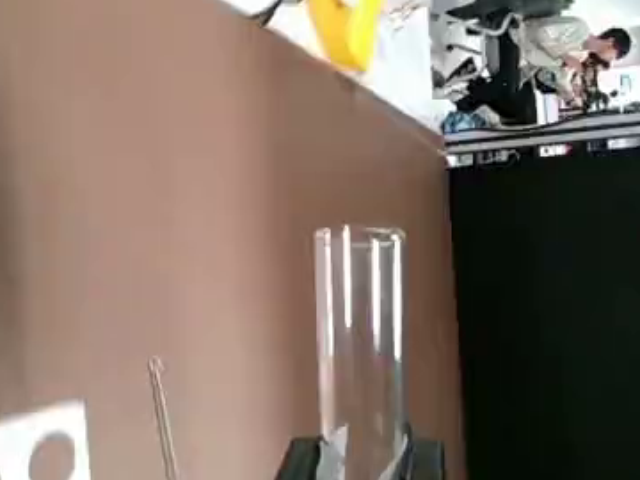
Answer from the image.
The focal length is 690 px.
Q1. If I drew a straight line from the spot at pixel (x=418, y=143) to the spot at pixel (x=523, y=344), how long would it be? Answer in inches.
A1. Best guess: 17.9 in.

Q2. Which is closer to the camera if you compare the spot at pixel (x=566, y=164) and the spot at pixel (x=180, y=221)?
A2. The spot at pixel (x=180, y=221) is nearer the lens.

Q3. How far is the spot at pixel (x=550, y=269) from where the picture was taken? Answer in inches.
A3. The depth is 50.8 in.

Q4. Estimate how far from the lens the spot at pixel (x=418, y=143) is. Answer in inches.
A4. About 45.9 in from the camera.

Q5. checking depth order, the spot at pixel (x=523, y=344) or the spot at pixel (x=175, y=130) nearer the camera?
A5. Should be the spot at pixel (x=175, y=130).

